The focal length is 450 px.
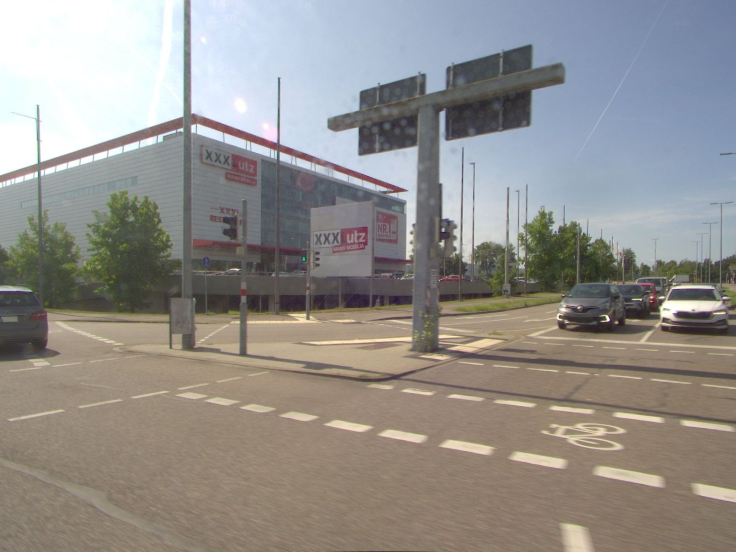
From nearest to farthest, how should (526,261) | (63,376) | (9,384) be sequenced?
(9,384)
(63,376)
(526,261)

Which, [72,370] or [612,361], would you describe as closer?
[72,370]

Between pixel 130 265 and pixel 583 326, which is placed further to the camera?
pixel 130 265

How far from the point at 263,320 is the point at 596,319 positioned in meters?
13.6

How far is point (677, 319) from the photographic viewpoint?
1379 centimetres

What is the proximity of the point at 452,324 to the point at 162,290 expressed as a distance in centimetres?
2449

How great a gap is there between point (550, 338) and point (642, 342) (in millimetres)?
2403

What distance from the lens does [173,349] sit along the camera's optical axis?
37.7 feet

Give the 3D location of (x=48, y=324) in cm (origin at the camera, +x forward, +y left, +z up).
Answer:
(1094, 757, -110)

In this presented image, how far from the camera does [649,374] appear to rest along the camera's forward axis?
7920mm

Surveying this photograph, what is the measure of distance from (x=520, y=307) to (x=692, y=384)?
23078mm

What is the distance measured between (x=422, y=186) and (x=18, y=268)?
167 ft

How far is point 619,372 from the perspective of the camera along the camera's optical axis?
8.08m

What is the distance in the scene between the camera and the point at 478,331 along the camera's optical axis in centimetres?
1508

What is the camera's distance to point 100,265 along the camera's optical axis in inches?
1129

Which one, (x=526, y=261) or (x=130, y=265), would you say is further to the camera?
(x=526, y=261)

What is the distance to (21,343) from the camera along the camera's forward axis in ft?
35.0

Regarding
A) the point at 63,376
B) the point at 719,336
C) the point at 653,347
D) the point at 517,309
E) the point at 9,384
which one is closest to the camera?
the point at 9,384

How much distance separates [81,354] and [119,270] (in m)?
23.1

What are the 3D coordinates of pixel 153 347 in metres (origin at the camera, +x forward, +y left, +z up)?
(11.81, 5.54, -1.79)

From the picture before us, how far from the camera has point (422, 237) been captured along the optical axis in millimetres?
10814

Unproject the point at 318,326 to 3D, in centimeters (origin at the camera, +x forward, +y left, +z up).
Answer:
(1811, 198, -194)

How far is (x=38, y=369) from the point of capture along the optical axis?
8.68 meters
